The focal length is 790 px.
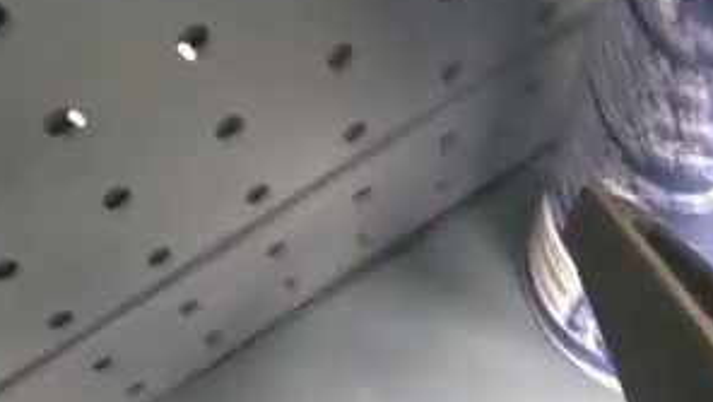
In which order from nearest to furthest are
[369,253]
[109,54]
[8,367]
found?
[109,54]
[8,367]
[369,253]

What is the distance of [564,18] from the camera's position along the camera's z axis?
0.647 feet

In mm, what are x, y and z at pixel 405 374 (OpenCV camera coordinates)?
(13, 47, 223)

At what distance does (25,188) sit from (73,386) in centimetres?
7.7

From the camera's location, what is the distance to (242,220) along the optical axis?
7.06 inches

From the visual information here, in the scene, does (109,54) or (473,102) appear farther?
(473,102)

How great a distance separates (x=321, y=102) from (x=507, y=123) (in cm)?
7.4

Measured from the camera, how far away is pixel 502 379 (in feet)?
0.729

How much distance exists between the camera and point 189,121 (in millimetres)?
143

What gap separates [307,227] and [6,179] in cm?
8.8

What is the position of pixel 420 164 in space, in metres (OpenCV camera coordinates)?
(0.015, -0.009, 0.211)

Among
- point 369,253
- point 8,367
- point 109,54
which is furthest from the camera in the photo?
point 369,253

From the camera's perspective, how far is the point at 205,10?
0.126 meters

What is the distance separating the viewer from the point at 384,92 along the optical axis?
176 mm

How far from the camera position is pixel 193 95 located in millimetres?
139

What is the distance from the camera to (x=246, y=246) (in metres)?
0.189

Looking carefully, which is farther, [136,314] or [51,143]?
[136,314]

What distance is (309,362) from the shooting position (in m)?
0.225

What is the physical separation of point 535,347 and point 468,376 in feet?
0.064

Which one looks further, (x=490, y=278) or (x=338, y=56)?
(x=490, y=278)

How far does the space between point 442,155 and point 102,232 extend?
9.6 centimetres

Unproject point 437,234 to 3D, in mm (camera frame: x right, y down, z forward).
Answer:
(22, 10, 242)
